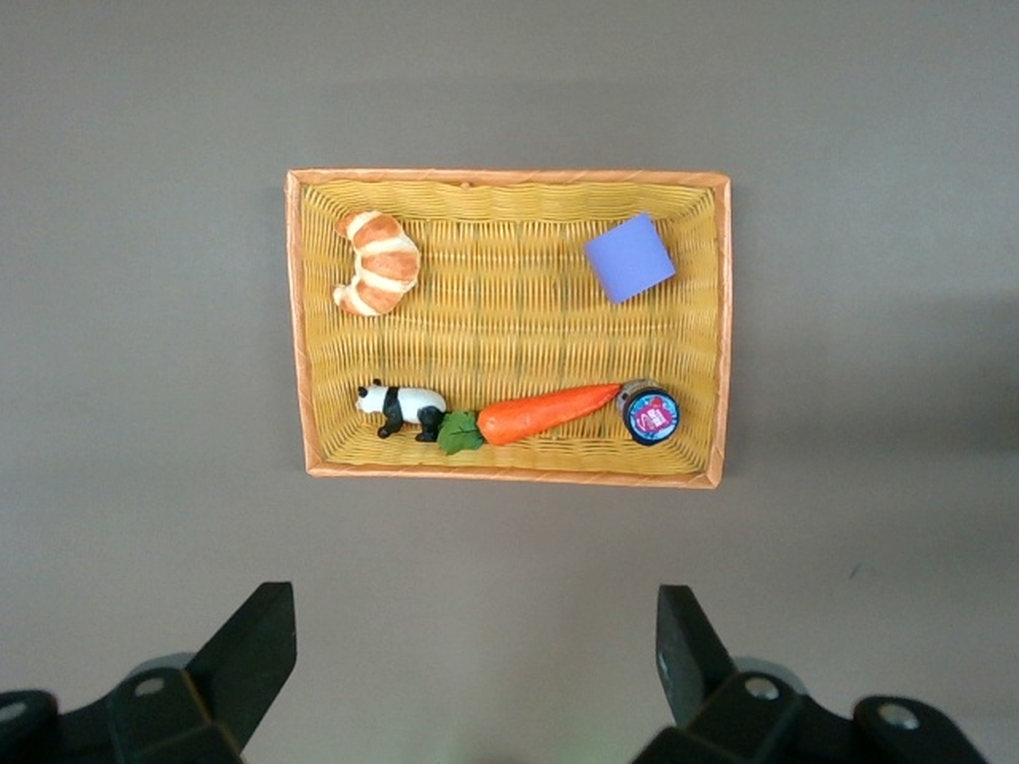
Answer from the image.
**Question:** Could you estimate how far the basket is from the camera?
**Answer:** That's 61.6 cm.

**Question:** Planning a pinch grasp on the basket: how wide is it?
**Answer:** Maybe 27.8 cm.

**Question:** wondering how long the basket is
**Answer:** My estimate is 40.0 cm.

